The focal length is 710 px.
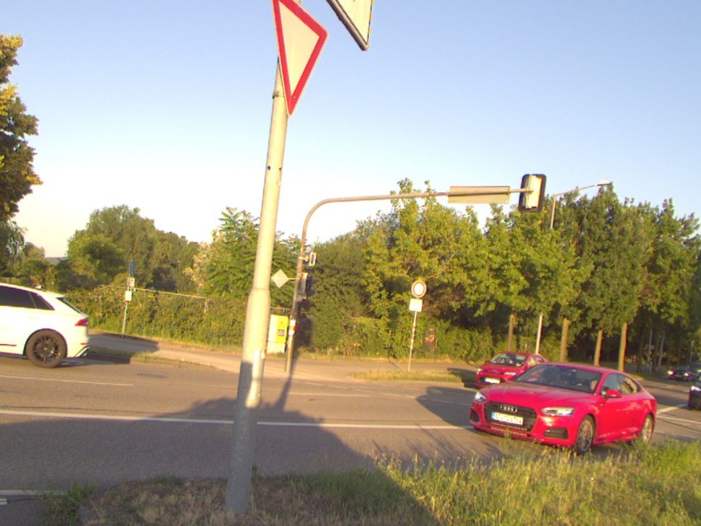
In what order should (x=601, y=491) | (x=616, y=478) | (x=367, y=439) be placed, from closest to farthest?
(x=601, y=491)
(x=616, y=478)
(x=367, y=439)

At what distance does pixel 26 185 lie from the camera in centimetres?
2180

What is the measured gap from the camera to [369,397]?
17.5 m

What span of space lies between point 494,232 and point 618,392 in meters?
22.7

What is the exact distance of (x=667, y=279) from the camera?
5773cm

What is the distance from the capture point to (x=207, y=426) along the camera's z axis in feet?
31.0

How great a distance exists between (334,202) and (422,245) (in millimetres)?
12827

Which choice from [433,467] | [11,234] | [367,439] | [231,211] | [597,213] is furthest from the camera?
[11,234]

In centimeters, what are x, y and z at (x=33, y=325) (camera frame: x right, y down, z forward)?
(-662, 123, 1424)

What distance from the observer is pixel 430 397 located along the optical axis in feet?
66.1

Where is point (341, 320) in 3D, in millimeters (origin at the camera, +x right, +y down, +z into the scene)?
(-472, 2643, 33739)

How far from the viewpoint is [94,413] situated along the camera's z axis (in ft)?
30.9

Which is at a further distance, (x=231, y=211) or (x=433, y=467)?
(x=231, y=211)

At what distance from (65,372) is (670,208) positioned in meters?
54.9

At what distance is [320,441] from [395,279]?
79.1ft

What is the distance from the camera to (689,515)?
6473 millimetres

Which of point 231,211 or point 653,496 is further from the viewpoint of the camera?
point 231,211

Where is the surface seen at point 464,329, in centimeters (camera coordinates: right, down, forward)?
(701, 401, 4486)

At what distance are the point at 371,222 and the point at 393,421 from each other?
25.4 metres

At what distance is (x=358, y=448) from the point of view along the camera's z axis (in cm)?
927

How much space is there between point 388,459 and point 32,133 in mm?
18575

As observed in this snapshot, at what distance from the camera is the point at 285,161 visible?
4.93 metres

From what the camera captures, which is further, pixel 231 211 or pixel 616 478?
pixel 231 211
